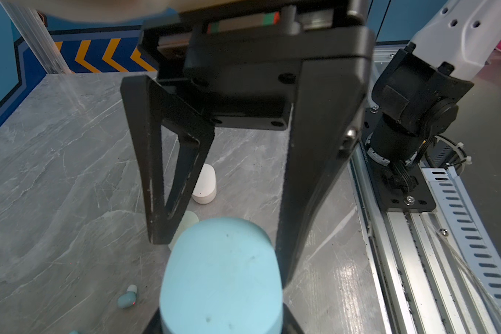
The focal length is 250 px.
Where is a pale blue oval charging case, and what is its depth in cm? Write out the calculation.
Location: (222, 304)
Opposite edges: (159, 307), (283, 305)
Span in pixels = √((283 − 159)² + (307 − 305)²) = 124 px
Physical span ≈ 3.9 cm
Distance = focal length × physical span ÷ span in pixels = 250 × 3.9 ÷ 124 = 7.9 cm
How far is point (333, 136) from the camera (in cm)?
7.9
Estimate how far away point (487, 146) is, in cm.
38.9
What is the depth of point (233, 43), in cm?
9.5
